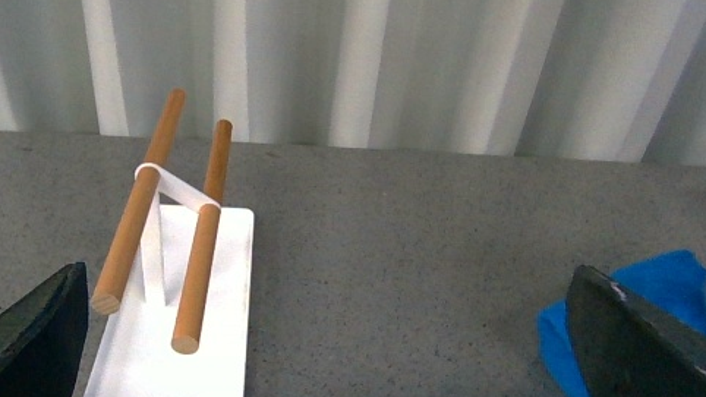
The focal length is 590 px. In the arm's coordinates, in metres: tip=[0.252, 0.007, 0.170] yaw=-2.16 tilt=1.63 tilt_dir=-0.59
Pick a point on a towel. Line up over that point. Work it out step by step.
Towel: pixel (668, 280)
Spot straight below the gripper: below the picture
Gap right in the picture ≈ 0.257 m
Gap up in the picture ≈ 0.221 m
Picture right, in the arm's axes = (cos(yaw), sin(yaw)) = (cos(-2.16), sin(-2.16)) = (-0.556, -0.831)
Picture up, in the arm's axes = (-sin(yaw), cos(yaw)) = (0.831, -0.556)
Move = gap right * picture right + gap up * picture up = 0.257 * (-0.556, -0.831) + 0.221 * (0.831, -0.556) = (0.041, -0.336) m
New position = tip + move = (0.252, 0.007) + (0.041, -0.336) = (0.293, -0.329) m
Length of the move = sqrt(0.041^2 + (-0.336)^2) = 0.338 m
Lined up already (within 0.02 m)? 0.338 >= 0.02, so no
